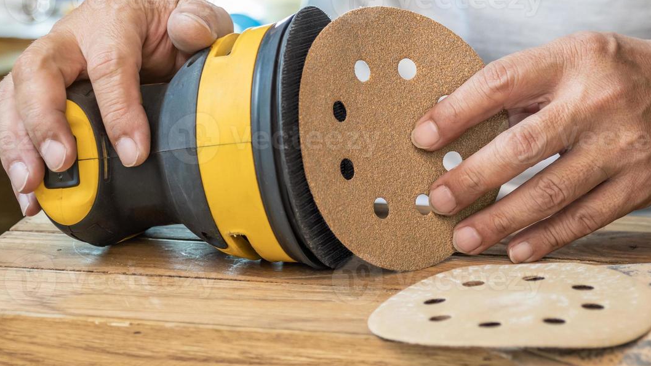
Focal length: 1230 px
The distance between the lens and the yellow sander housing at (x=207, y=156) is 23 inches.
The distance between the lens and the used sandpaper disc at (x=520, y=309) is 21 inches.
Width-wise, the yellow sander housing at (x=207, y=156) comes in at 5 inches.
